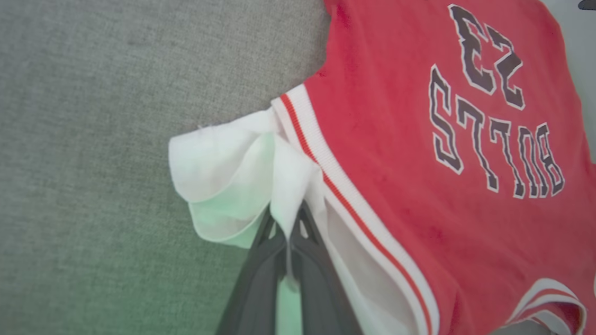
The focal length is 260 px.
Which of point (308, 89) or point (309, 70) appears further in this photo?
point (309, 70)

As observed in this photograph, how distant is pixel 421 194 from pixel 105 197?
13.7 cm

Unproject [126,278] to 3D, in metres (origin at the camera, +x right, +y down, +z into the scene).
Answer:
(-0.064, 0.042, 0.095)

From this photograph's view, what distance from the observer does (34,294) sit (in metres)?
0.085

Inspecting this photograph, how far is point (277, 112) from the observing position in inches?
4.31

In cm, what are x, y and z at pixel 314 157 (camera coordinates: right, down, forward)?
(0.7, -0.4, 10.9)

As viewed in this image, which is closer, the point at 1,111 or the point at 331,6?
the point at 1,111

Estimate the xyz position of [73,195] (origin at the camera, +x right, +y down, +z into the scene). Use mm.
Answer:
(-82, 10, 92)

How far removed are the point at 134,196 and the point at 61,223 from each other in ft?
0.083

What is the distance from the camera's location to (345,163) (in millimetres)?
114

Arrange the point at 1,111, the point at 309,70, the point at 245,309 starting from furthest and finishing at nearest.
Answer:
the point at 309,70, the point at 1,111, the point at 245,309

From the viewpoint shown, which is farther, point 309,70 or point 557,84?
point 557,84

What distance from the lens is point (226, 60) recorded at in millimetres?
119

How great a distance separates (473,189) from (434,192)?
37mm

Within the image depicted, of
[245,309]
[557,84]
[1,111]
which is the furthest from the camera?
[557,84]

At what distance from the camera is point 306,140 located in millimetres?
109

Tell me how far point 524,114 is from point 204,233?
0.833 feet

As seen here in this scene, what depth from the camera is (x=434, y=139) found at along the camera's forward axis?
15.2 centimetres

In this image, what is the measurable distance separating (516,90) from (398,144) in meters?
0.158

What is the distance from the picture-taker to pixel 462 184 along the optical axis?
153mm

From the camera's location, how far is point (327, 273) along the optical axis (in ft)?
0.215

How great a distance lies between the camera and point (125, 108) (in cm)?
10.1

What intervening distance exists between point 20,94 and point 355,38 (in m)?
0.143
